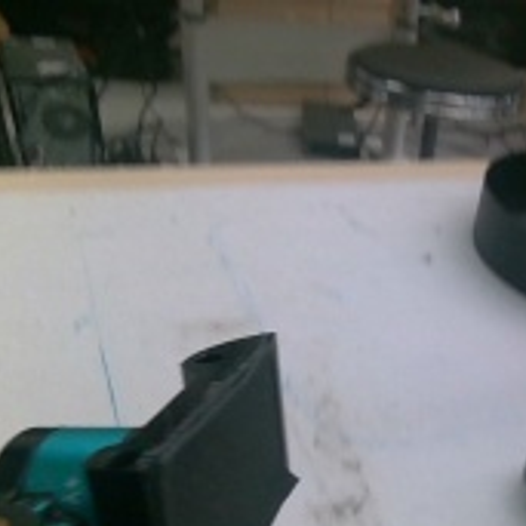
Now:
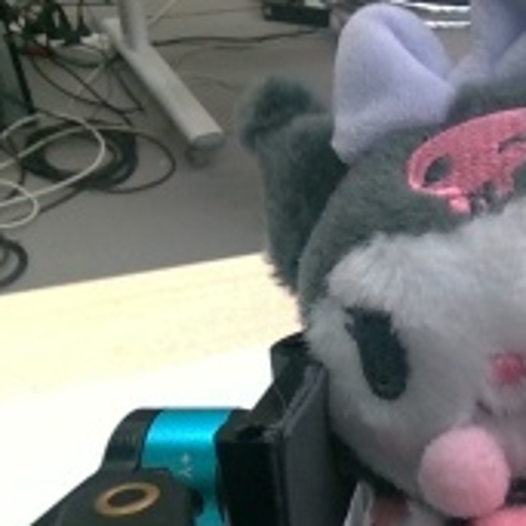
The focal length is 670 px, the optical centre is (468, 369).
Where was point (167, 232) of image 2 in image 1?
hidden
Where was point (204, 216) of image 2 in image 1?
hidden
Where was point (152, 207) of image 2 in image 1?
hidden
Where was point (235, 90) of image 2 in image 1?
hidden
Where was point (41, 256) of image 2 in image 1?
hidden
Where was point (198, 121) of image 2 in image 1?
hidden
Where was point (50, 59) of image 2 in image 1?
hidden
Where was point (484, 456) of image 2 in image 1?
out of view
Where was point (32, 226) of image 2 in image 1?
hidden
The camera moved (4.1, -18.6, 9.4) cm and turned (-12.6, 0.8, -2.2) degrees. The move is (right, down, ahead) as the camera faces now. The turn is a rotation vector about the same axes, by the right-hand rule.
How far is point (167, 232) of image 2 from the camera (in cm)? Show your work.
Match in image 1: hidden, so can't triangulate
Depth by eye ~ 120.5 cm
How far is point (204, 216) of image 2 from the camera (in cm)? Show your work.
Match in image 1: hidden, so can't triangulate
Depth by eye ~ 125.3 cm
